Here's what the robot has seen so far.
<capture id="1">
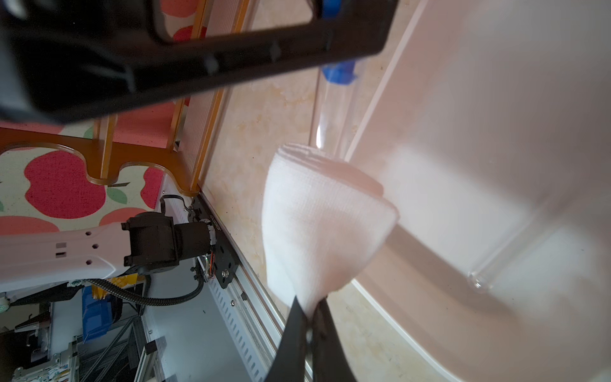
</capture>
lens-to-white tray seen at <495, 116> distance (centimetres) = 16.2
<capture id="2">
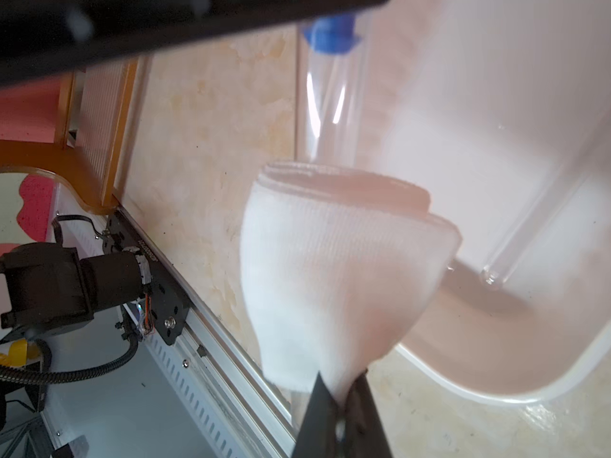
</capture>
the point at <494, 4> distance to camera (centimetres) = 17.3
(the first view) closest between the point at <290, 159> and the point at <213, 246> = point at <290, 159>
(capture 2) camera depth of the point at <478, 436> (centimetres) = 21.5
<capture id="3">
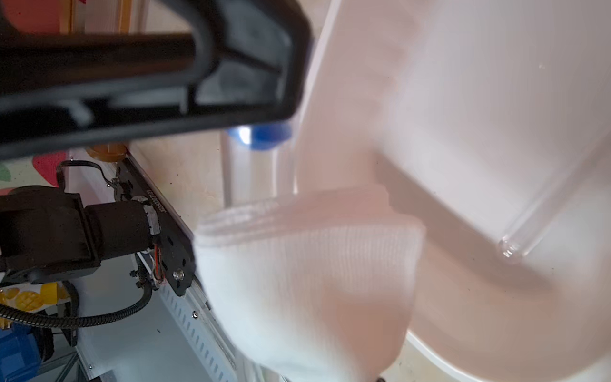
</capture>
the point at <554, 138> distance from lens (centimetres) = 14.1
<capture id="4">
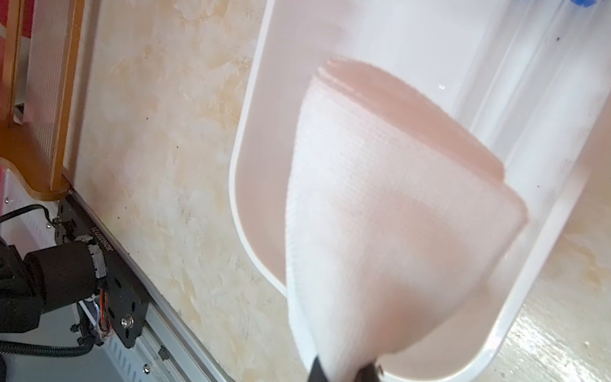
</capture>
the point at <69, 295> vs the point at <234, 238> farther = point at <69, 295>
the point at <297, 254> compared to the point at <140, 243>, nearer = point at <297, 254>
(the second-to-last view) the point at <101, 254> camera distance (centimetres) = 39.2
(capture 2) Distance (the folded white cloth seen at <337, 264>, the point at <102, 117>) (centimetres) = 50.4
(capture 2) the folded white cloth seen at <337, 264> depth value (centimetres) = 8.1
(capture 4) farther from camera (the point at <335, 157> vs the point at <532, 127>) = point at <532, 127>
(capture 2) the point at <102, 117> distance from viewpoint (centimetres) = 46.5
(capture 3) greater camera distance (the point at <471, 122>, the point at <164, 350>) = point at <164, 350>
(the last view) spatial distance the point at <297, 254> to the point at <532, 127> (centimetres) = 15.7
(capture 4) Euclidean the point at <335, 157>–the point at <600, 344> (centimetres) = 18.5
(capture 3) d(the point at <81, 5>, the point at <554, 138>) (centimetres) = 61.6
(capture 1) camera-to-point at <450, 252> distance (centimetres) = 17.9
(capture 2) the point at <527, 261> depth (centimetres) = 18.0
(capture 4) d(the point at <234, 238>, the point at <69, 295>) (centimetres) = 23.4
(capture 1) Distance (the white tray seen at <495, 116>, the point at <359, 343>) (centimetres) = 23.7
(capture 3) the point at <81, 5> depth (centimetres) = 52.6
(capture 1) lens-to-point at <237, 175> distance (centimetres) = 38.6
